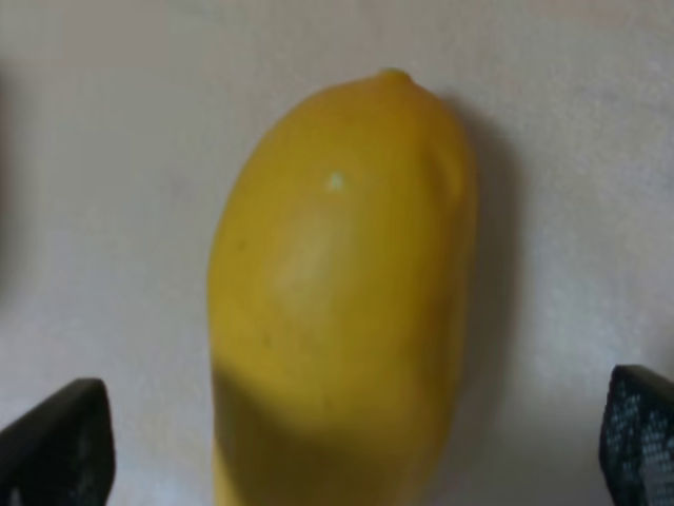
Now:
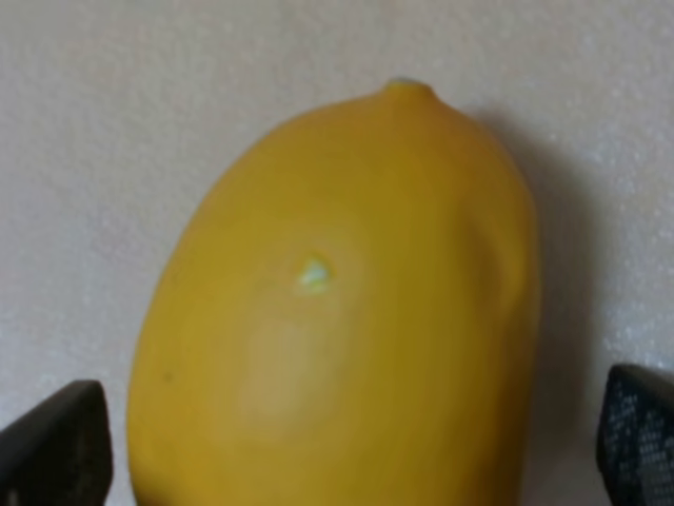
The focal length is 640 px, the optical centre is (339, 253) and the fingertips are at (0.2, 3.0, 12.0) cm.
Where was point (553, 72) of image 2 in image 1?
[490, 69]
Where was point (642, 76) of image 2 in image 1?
[549, 73]
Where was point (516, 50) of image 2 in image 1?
[465, 53]
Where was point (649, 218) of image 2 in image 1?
[555, 170]
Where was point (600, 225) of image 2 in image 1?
[523, 174]
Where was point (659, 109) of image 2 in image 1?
[561, 95]
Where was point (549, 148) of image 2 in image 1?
[488, 121]
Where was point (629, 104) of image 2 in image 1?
[540, 92]
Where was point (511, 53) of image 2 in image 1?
[462, 55]
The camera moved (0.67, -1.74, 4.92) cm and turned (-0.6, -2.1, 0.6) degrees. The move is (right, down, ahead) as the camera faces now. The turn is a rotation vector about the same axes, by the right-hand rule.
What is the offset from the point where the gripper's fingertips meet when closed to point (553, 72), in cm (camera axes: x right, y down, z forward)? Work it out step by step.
Same point in image 1: (490, 69)
Lens distortion: small
Without the rotation = (490, 69) rotated by (0.6, 2.1, -0.6) degrees = (513, 58)
Parallax in x = 513 - 553 = -40 px
Pixels from centre = 513 - 339 = 174 px
Depth = (focal length * move right - pixels from centre * move ahead) / parallax = (640 * 0.67 - 174 * 4.92) / (-40) = (428.8 - 856.08) / (-40) = -427.28 / (-40) = 10.7 cm
Right of the camera = (x - centre x) * depth / focal length = (553 - 339) * 10.7 / 640 = 3.6 cm
Down from the camera = (y - centre y) * depth / focal length = (72 - 253) * 10.7 / 640 = -3.0 cm
From the fingertips = (right, down, depth) - fingertips = (3.6, -3.0, 10.7) - (0.2, 3.0, 12.0) = (3.4, -6.0, -1.3) cm
If I closed now, would that point be between the fingertips? no
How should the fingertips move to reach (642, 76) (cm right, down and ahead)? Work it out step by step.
Same point in image 1: (549, 73)
Lens distortion: small
Without the rotation = (549, 73) rotated by (0.6, 2.1, -0.6) degrees = (574, 61)
Parallax in x = 574 - 642 = -68 px
Pixels from centre = 574 - 339 = 235 px
Depth = (focal length * move right - pixels from centre * move ahead) / parallax = (640 * 0.67 - 235 * 4.92) / (-68) = (428.8 - 1156.2) / (-68) = -727.4 / (-68) = 10.7 cm
Right of the camera = (x - centre x) * depth / focal length = (642 - 339) * 10.7 / 640 = 5.1 cm
Down from the camera = (y - centre y) * depth / focal length = (76 - 253) * 10.7 / 640 = -3.0 cm
From the fingertips = (right, down, depth) - fingertips = (5.1, -3.0, 10.7) - (0.2, 3.0, 12.0) = (4.9, -6.0, -1.3) cm
If I closed now, would that point be between the fingertips? no
